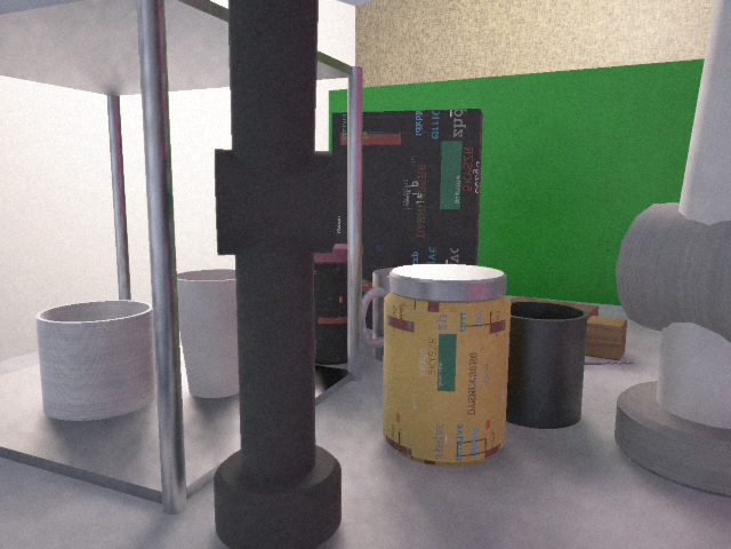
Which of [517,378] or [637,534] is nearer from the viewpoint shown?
[637,534]

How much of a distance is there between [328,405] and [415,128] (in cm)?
36.9

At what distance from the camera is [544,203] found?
3.276ft

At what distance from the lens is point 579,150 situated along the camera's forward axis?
96.1 cm

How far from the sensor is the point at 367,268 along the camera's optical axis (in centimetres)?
73.3

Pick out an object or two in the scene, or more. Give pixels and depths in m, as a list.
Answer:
- jar (446,363): 0.362 m
- block (605,337): 0.616 m
- mug (545,365): 0.431 m
- cup (209,331): 0.462 m

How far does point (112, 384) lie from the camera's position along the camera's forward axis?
1.422ft

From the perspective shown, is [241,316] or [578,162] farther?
[578,162]

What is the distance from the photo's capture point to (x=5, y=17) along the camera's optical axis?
1.101 ft

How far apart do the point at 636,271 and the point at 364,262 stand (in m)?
0.396

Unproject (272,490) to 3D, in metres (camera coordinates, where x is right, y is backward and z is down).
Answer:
(-0.046, -0.281, 0.107)

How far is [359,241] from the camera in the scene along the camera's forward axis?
1.728ft

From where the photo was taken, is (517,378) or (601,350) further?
(601,350)

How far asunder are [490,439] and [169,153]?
267 millimetres

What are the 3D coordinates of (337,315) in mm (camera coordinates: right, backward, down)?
(-29, -580, 41)

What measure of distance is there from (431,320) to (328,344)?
0.792ft

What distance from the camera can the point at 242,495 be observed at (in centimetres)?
27.9

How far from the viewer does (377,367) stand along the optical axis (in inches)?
23.05
